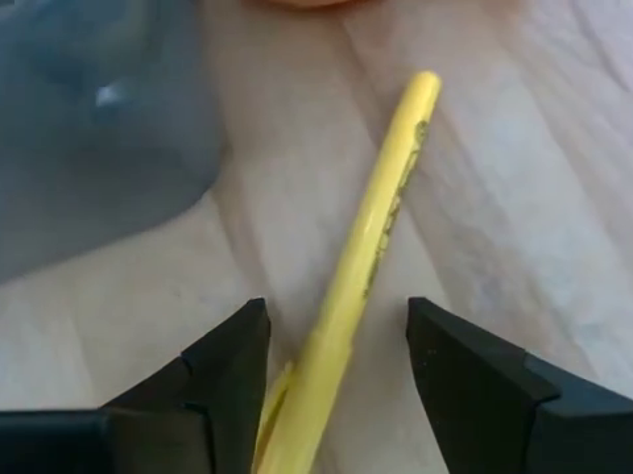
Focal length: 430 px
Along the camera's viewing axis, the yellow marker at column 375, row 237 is 10.3 centimetres out.
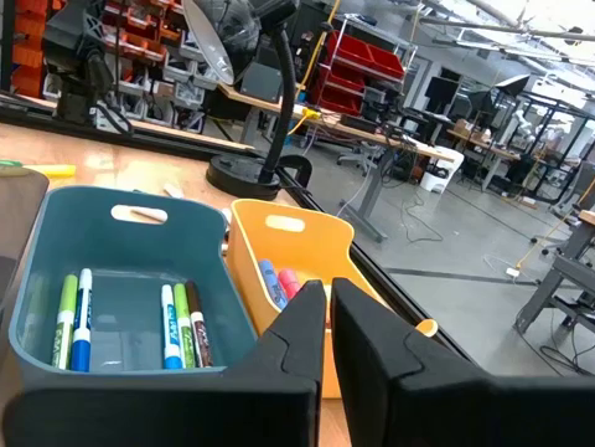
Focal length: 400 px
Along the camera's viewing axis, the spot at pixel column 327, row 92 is 356.8 centimetres out.
